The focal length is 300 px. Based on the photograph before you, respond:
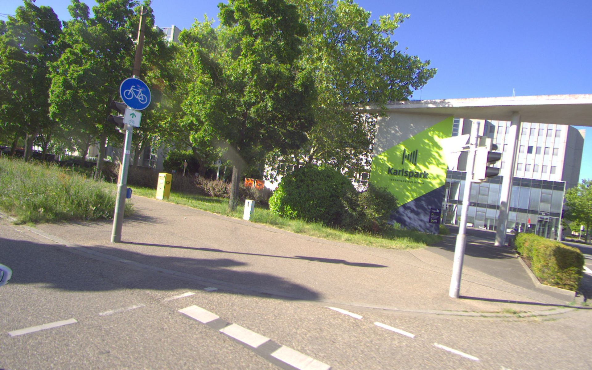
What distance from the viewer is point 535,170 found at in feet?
252

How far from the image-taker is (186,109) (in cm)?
1362

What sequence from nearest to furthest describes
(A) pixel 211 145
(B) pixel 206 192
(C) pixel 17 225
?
(C) pixel 17 225 → (A) pixel 211 145 → (B) pixel 206 192

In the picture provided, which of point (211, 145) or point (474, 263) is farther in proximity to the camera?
point (211, 145)

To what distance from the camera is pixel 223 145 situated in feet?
39.8

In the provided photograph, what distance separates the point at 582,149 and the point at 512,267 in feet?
314

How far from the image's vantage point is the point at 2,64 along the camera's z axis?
24.2m

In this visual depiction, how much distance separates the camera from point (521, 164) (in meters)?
77.8

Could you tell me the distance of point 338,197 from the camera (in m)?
14.8

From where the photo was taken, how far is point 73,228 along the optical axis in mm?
6776

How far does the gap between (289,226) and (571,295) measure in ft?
26.9

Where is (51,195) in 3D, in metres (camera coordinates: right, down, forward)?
(-6.21, 0.05, 7.69)

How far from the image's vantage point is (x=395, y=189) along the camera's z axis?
2121cm

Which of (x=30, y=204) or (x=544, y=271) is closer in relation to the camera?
(x=30, y=204)

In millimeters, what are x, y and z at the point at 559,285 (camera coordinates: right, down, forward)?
(6781, 2283, 7875)

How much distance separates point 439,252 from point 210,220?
860cm

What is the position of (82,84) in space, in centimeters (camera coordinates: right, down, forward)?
(-1237, -601, 1751)

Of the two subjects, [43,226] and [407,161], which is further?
[407,161]

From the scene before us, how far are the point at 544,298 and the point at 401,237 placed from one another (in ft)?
23.7

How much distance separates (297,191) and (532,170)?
283 feet

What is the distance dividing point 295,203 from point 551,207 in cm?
4563

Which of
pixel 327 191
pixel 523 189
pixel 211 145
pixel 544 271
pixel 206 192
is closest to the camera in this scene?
pixel 544 271

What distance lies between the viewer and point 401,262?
27.1 feet
